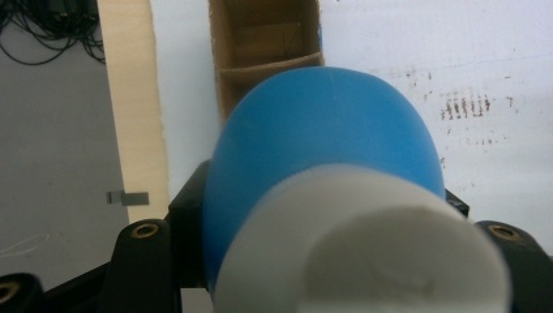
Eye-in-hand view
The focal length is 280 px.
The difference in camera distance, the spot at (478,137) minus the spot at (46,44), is -67 cm.
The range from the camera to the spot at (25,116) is 112 cm.
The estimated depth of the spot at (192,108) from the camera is 43 cm.
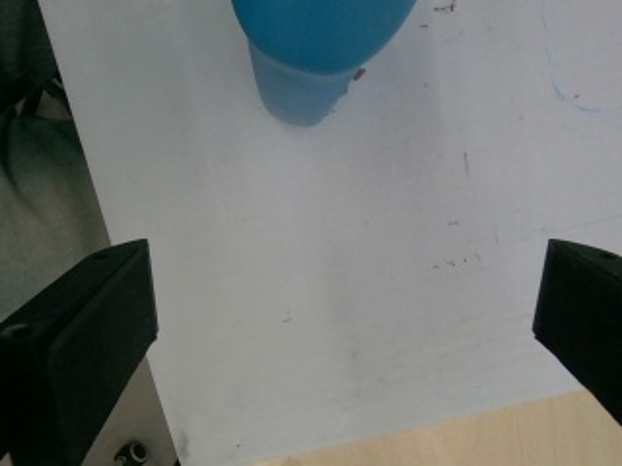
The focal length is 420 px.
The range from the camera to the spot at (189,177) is 27 cm.
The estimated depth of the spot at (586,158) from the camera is 28 cm.
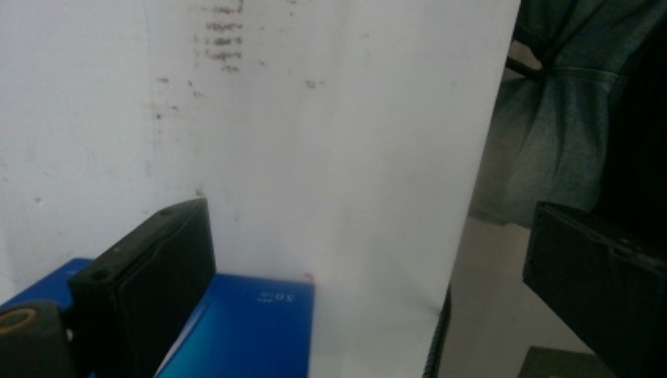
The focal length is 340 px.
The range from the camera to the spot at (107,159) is 31 cm.
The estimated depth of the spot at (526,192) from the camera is 43 cm.
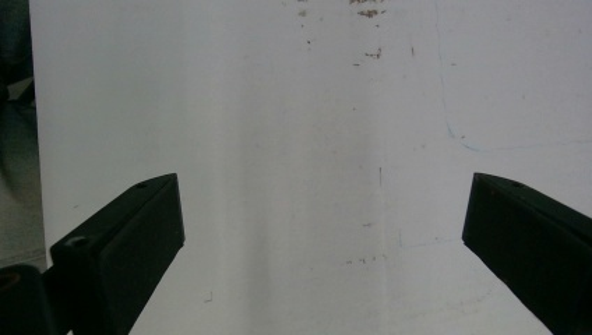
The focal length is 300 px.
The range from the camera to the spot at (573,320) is 6 cm.
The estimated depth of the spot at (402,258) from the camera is 24 cm.
